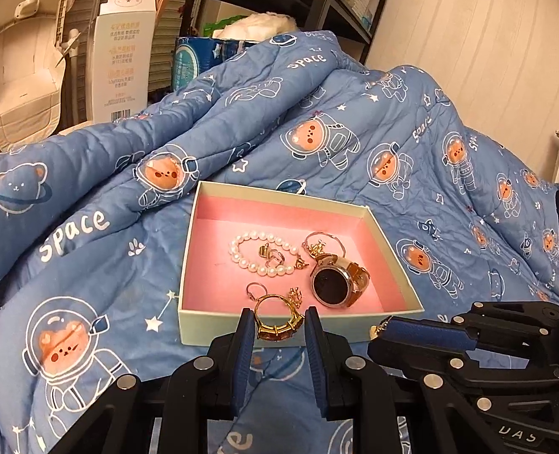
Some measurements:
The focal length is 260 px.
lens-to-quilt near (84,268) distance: 6.5 inches
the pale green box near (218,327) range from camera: 6.1 inches
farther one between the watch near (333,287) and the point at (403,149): the point at (403,149)
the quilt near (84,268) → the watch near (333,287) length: 8.6 inches
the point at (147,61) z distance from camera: 14.6 inches
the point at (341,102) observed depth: 14.2 inches
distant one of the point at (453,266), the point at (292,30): the point at (292,30)
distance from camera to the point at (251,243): 10.7 inches
